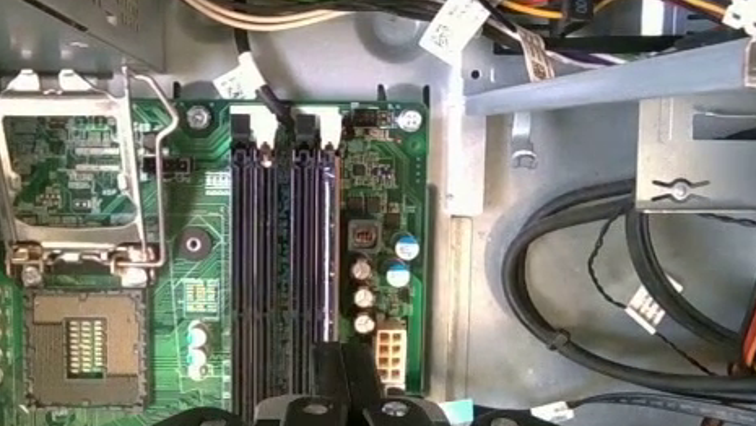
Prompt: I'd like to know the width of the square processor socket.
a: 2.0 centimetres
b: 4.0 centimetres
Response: b

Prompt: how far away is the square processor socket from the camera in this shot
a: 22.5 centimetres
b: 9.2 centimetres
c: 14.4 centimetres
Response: a

